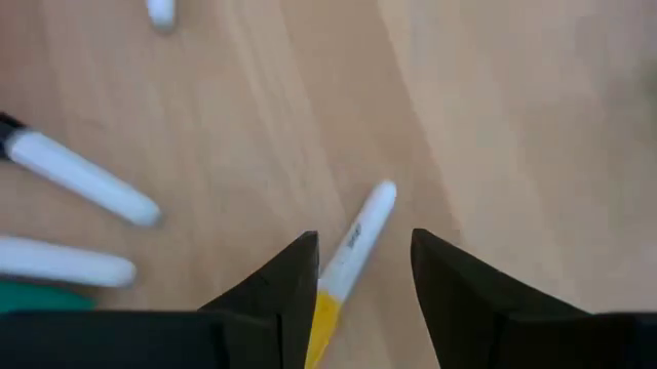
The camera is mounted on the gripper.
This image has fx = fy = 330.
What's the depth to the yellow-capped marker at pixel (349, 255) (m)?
0.132 m.
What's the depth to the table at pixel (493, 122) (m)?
0.167 m.
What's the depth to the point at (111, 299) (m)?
0.119 m.
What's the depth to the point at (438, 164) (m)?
0.156 m.
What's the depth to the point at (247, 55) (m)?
0.147 m.
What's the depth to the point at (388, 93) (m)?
0.157 m.
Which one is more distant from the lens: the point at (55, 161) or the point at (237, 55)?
The point at (237, 55).
